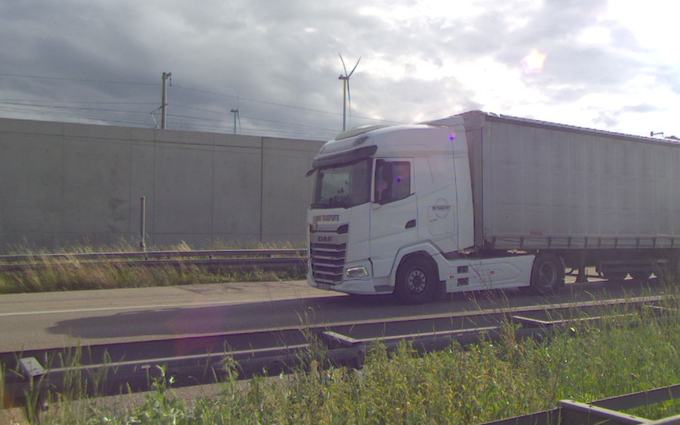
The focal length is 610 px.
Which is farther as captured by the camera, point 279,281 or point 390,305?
point 279,281

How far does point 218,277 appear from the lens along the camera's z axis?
1866 cm

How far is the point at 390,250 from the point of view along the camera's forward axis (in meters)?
13.4

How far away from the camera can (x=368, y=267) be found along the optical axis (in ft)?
45.7

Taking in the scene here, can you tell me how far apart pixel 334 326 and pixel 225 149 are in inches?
692

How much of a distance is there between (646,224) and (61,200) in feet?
63.9

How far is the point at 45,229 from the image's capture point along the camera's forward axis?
2197cm

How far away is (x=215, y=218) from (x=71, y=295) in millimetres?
11750

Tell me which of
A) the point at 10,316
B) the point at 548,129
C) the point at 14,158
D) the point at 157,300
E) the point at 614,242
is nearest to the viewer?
the point at 10,316

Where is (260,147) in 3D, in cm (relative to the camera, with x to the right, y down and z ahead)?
(-342, -269, 2622)

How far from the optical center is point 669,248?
59.8ft

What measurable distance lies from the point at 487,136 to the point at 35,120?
16517mm

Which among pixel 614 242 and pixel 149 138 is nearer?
pixel 614 242

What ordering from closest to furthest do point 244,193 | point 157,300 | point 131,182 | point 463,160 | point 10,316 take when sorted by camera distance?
1. point 10,316
2. point 157,300
3. point 463,160
4. point 131,182
5. point 244,193

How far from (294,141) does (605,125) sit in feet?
47.1

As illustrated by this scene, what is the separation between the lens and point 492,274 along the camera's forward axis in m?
13.7

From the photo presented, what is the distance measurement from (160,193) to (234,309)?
14.3m

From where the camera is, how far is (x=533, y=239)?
571 inches

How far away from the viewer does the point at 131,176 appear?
77.1 ft

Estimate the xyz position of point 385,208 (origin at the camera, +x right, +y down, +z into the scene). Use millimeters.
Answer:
(1017, -71, 13545)

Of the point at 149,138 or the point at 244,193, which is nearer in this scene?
the point at 149,138

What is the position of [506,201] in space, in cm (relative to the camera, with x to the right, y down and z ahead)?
(383, -24, 1401)

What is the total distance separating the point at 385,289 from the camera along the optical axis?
1467 cm
